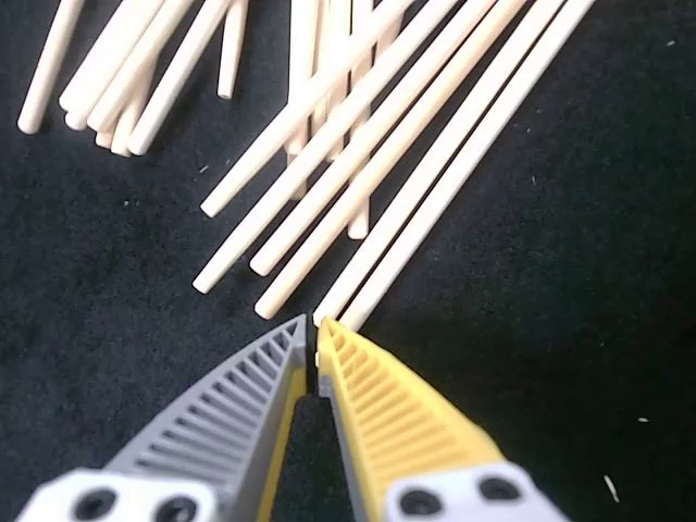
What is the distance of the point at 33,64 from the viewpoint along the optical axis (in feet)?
0.516

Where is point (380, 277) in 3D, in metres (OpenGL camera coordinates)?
(0.012, -0.007, -0.132)

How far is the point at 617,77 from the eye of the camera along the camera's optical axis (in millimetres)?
129

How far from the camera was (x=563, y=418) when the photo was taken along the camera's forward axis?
12.6cm

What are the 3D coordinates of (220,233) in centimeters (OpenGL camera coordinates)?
(-3.4, 0.6, -14.4)

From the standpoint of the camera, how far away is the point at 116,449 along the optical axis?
0.147 metres

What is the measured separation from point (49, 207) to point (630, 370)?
0.559 feet

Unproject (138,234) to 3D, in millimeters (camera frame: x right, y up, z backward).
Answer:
(-59, 6, -148)

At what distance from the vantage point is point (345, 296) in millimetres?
135

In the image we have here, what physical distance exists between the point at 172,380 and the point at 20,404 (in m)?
0.050

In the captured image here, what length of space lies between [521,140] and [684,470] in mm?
92

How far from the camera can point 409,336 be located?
13.3 centimetres

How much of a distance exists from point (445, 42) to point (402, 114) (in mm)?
21

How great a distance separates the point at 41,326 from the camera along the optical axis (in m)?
0.152

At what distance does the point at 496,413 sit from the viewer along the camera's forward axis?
129 millimetres

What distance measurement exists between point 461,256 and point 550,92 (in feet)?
0.161

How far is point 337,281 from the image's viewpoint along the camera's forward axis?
0.135 metres

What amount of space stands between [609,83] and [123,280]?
0.478ft
